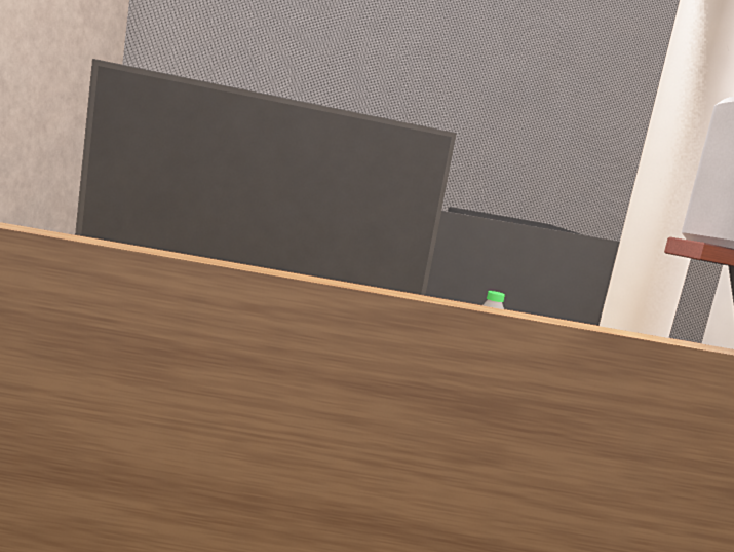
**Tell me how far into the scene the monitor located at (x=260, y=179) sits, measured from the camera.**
1051mm.

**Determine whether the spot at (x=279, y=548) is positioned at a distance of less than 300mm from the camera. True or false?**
False.

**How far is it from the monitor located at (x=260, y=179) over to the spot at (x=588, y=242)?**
804mm.

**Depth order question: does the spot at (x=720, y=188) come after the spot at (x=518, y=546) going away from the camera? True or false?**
False.

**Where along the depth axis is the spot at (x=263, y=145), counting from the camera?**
1041mm.

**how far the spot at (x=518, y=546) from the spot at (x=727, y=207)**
304mm.

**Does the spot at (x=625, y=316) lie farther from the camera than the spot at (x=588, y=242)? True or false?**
False.

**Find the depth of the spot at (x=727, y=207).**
216mm.

